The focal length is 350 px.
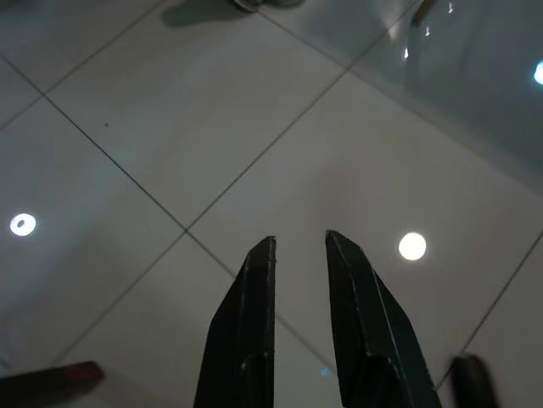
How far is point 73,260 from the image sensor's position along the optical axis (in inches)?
31.75

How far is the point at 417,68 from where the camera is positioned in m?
0.90

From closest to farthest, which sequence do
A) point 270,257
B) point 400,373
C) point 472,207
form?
point 400,373 < point 270,257 < point 472,207

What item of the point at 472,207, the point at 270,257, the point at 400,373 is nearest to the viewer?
the point at 400,373

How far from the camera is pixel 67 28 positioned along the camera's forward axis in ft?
3.10

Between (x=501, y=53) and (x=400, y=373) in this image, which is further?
(x=501, y=53)

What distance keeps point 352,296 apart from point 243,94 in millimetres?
844

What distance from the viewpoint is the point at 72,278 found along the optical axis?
2.635ft

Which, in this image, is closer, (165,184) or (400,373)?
(400,373)

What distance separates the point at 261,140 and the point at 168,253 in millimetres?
334

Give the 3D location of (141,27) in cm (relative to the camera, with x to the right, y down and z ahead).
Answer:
(-38.2, -49.1, 97.5)

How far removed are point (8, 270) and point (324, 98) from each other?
0.86m

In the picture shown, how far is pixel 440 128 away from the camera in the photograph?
83.7cm

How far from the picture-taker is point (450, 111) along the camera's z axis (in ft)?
2.79

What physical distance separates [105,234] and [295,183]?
45.5 cm

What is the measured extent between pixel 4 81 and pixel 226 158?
0.62 m

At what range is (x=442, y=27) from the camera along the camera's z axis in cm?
95.0

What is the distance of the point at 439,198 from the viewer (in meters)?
0.79

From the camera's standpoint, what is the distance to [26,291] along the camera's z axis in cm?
81.1

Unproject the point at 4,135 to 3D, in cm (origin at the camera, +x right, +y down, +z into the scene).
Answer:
(-66.4, -16.1, 84.1)

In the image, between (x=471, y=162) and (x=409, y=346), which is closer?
(x=409, y=346)

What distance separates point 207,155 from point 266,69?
11.15 inches

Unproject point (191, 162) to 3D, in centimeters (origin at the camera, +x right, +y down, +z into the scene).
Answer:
(-20.1, -9.2, 82.1)
